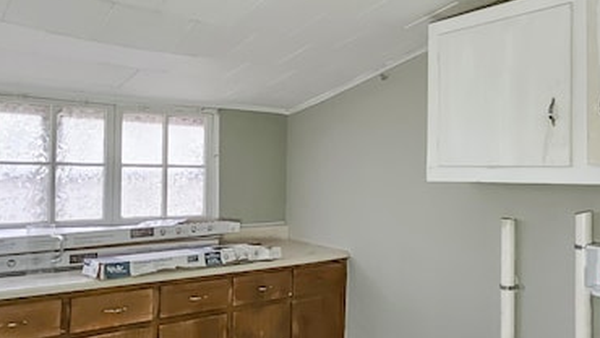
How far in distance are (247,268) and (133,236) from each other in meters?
0.66

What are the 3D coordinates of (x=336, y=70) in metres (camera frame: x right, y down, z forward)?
(0.22, -0.58, 3.13)

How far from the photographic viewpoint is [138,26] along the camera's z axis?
7.34ft

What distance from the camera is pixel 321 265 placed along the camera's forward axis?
3.36m

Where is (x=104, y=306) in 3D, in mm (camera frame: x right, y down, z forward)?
(-933, 654, 2543)

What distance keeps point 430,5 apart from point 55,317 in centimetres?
219

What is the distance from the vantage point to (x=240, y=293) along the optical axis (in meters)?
3.00

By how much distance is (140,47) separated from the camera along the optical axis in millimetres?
2453

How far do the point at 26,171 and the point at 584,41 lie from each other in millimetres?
2814

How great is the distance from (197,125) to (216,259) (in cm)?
110

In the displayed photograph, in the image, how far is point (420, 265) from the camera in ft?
9.84

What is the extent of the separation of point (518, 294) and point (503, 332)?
188mm

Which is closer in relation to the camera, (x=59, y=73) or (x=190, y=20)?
(x=190, y=20)

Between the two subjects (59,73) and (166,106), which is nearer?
(59,73)

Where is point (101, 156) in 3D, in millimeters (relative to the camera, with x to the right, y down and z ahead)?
(-1211, -75, 3233)

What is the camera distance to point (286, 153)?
13.1 ft

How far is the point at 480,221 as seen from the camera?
270 cm

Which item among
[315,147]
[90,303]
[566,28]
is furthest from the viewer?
[315,147]

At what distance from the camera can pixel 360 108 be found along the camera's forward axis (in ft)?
11.0

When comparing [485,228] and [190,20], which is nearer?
[190,20]

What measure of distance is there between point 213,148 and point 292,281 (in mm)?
1099

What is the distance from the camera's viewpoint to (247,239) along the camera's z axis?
377 cm

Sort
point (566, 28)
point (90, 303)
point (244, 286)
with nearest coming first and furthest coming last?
point (566, 28), point (90, 303), point (244, 286)
